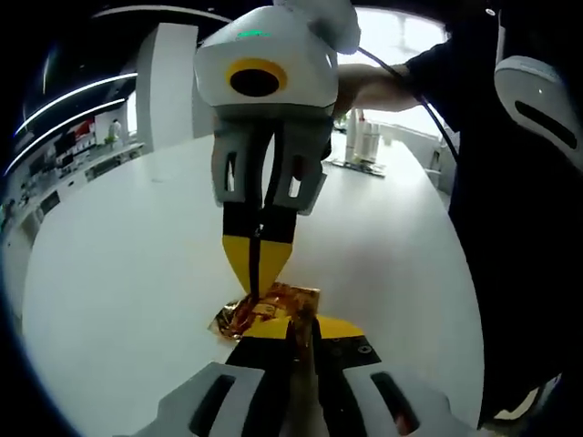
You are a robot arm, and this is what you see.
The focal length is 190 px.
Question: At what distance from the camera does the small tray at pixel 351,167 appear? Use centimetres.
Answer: around 44 centimetres

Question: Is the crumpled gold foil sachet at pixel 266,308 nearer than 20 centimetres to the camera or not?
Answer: yep

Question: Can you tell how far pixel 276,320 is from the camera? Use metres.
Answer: around 0.10 metres

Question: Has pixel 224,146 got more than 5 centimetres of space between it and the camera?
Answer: yep

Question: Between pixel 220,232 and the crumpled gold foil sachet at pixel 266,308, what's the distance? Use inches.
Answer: around 4 inches

